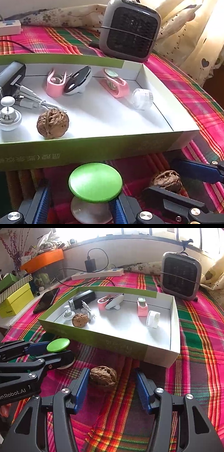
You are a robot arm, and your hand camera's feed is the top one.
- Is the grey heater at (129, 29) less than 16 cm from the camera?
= no
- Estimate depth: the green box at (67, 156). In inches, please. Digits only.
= 5
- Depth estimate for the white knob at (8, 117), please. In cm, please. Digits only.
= 13
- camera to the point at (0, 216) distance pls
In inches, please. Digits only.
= 3
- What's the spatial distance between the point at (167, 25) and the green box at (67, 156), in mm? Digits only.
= 597
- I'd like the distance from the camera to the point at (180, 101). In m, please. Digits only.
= 0.31
